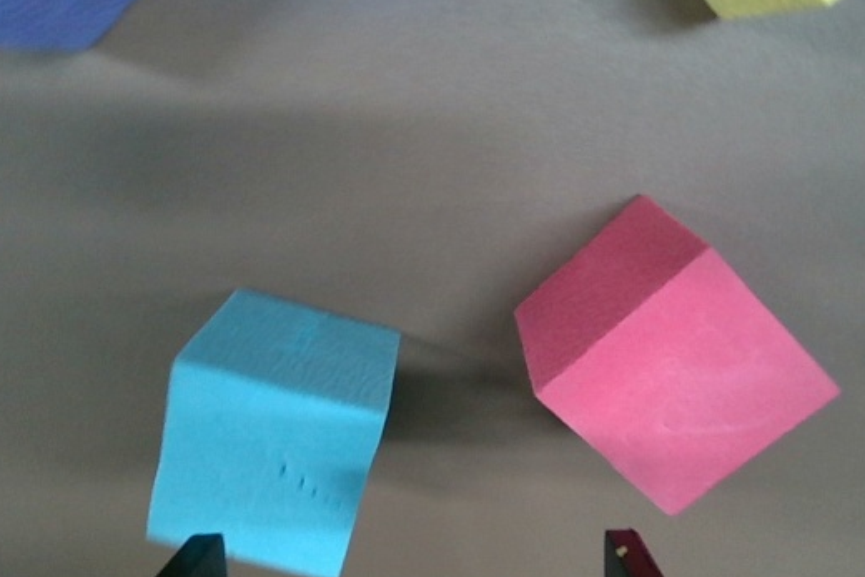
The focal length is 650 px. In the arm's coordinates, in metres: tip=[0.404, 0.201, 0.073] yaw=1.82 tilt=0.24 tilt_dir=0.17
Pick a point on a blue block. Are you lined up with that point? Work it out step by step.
Blue block: at (280, 389)
Going straight down, the gripper lands at: (431, 396)
Offset right in the image ≈ -0.037 m
Offset up in the image ≈ 0.031 m
Image right, in the arm's axes = (cos(yaw), sin(yaw)) = (cos(1.82), sin(1.82)) = (-0.247, 0.969)
Image up, in the arm's axes = (-sin(yaw), cos(yaw)) = (-0.969, -0.247)
Move = offset right × image right + offset up × image up = -0.037 × (-0.247, 0.969) + 0.031 × (-0.969, -0.247) = (-0.021, -0.044) m
New position = tip + move = (0.404, 0.201) + (-0.021, -0.044) = (0.383, 0.157) m
Length of the move = √((-0.021)² + (-0.044)²) = 0.049 m
Lined up (within 0.02 m)? 0.049 ≥ 0.02, so no
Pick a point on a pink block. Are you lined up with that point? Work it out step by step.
Pink block: at (652, 351)
Going straight down, the gripper lands at: (431, 396)
Offset right in the image ≈ 0.061 m
Offset up in the image ≈ 0.043 m
Image right, in the arm's axes = (cos(yaw), sin(yaw)) = (cos(1.82), sin(1.82)) = (-0.247, 0.969)
Image up, in the arm's axes = (-sin(yaw), cos(yaw)) = (-0.969, -0.247)
Move = offset right × image right + offset up × image up = 0.061 × (-0.247, 0.969) + 0.043 × (-0.969, -0.247) = (-0.057, 0.048) m
New position = tip + move = (0.404, 0.201) + (-0.057, 0.048) = (0.347, 0.249) m
Length of the move = √((-0.057)² + 0.048²) = 0.075 m
Lined up (within 0.02 m)? 0.075 ≥ 0.02, so no
